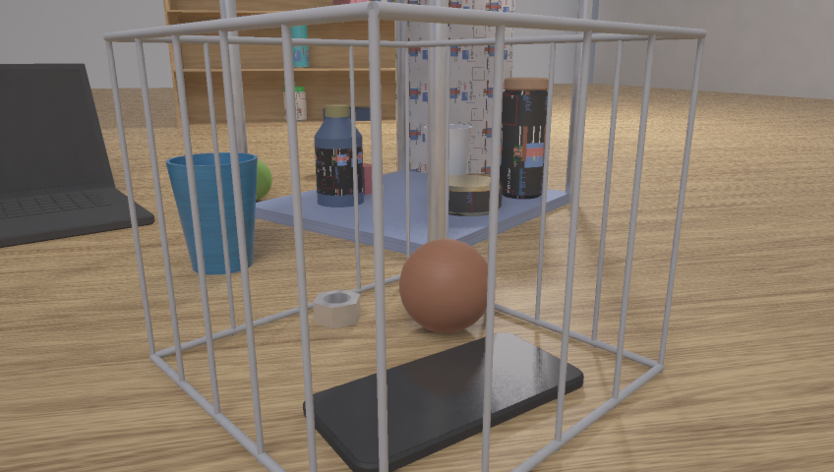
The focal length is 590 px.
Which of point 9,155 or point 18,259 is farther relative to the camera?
point 9,155

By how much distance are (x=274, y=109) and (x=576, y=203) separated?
1.866 metres

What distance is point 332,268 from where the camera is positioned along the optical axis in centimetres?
55.7

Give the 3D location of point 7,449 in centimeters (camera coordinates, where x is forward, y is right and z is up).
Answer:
(29.7, -20.6, -10.7)

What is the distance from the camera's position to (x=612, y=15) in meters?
5.112

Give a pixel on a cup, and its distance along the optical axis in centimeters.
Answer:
(211, 207), 51.8 centimeters

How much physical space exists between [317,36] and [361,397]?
181.8 centimetres

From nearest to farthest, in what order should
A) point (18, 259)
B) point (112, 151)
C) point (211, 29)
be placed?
1. point (211, 29)
2. point (18, 259)
3. point (112, 151)

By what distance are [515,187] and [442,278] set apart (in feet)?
1.328

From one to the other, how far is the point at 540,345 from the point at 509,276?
13.6 cm

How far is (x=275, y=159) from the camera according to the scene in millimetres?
1191

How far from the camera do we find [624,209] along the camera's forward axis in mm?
777

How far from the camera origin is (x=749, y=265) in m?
0.564

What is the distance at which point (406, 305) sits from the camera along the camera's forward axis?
0.409m

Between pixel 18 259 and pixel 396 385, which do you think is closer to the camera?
pixel 396 385

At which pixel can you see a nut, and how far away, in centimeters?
(336, 312), 42.8 centimeters

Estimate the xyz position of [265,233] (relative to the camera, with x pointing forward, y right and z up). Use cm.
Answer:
(67.4, -17.3, 0.3)

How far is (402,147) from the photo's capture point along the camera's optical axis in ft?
3.189

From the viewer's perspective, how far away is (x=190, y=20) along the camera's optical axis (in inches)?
73.70
